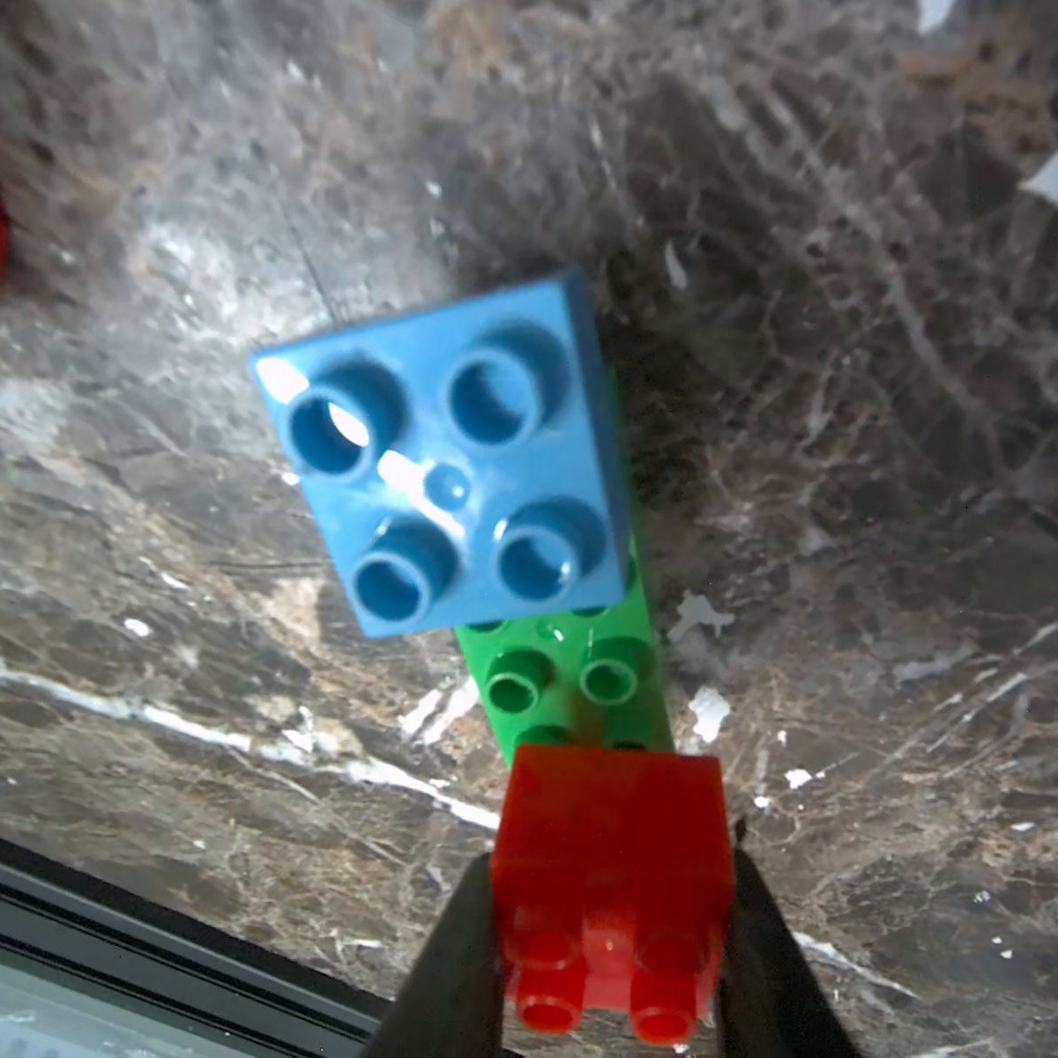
[INFO] width of the lego at (611, 857): 32 millimetres
[INFO] the lego at (611, 857) depth (from camera): 79 millimetres
